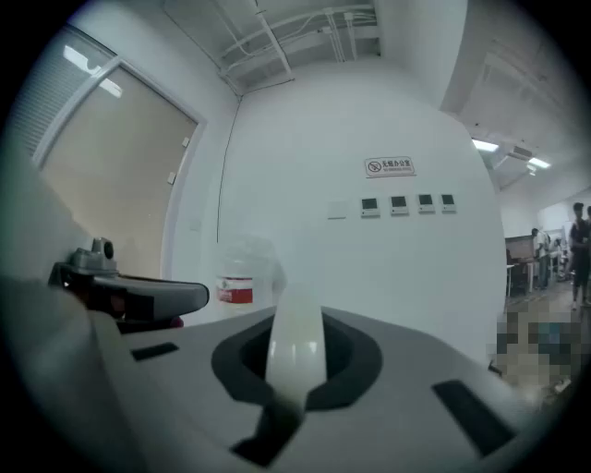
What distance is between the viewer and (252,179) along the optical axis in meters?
0.875

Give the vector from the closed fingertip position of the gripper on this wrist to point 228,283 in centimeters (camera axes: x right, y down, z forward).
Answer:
(-25.8, 12.9, 37.7)

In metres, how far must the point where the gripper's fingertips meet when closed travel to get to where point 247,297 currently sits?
0.463

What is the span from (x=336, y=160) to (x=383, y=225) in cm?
42.4

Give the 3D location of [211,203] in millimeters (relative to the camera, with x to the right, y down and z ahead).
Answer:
(-691, -252, 988)

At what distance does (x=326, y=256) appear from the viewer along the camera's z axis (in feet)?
2.060

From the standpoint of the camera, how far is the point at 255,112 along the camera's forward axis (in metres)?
1.065

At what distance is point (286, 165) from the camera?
0.796m

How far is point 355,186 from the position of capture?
631 millimetres

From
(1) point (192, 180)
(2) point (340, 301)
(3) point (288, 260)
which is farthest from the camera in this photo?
(1) point (192, 180)

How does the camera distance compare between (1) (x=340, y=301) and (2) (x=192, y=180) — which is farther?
(2) (x=192, y=180)

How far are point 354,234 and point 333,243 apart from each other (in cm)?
10.1

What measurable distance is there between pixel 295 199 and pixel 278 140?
0.503 m

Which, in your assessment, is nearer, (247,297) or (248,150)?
(247,297)

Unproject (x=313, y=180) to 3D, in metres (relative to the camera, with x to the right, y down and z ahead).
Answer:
(0.083, -0.294, 0.715)

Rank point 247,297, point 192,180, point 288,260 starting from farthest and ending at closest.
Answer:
1. point 192,180
2. point 288,260
3. point 247,297

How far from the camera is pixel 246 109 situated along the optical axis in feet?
3.762

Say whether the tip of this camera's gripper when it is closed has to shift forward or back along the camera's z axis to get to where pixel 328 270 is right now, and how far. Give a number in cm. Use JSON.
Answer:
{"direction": "forward", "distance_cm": 50.7}

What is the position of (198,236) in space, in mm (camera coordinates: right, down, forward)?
(-761, 11, 929)

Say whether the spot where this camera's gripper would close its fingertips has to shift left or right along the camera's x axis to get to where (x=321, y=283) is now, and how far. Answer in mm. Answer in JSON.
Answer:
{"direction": "right", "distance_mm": 115}

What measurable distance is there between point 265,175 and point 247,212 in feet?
0.859

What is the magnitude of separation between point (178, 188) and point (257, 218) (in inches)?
26.60

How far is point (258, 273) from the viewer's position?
1.717 feet

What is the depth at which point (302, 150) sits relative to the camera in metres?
0.777

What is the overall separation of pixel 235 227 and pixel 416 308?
1.058 meters

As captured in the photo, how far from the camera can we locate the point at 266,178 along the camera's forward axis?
83.3cm
